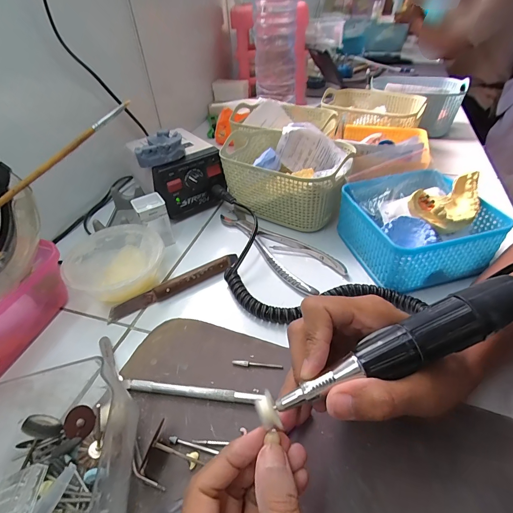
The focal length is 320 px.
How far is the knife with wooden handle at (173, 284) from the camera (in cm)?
34.6
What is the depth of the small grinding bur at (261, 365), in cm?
27.3
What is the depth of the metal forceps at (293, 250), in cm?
39.3
